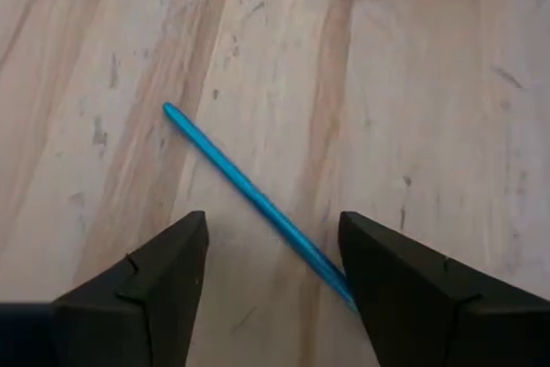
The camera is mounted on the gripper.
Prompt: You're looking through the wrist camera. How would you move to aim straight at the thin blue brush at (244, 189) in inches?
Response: 0.3 in to the left, 0.3 in up

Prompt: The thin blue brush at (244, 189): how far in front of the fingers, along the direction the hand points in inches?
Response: 0.3 in

